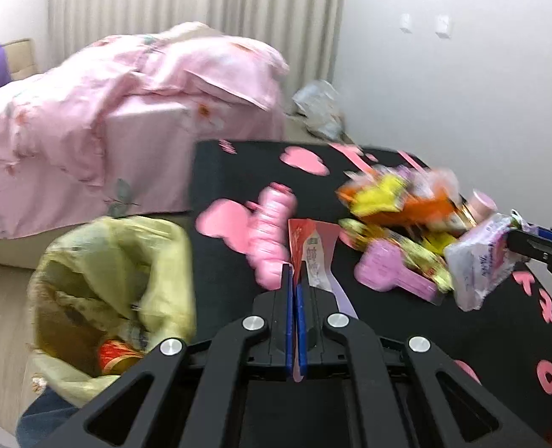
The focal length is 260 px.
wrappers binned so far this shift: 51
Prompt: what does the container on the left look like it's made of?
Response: Thin, translucent plastic

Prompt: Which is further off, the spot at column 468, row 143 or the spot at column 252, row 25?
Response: spot at column 252, row 25

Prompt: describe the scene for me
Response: A dark table with pink spots holds a pile of colourful crumpled wrappers, with a pale green bin beside it on the left. Dark gripper parts reach in from the bottom and right edges, and one on the right is by a crumpled white and purple wrapper. Behind the table there's pink fabric and a plain pale wall.

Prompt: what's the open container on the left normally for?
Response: It's a bin, normally used for collecting rubbish.

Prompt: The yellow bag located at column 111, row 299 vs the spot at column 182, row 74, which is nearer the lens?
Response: yellow bag located at column 111, row 299

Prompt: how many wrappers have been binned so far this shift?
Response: 51 wrappers have been binned so far this shift.

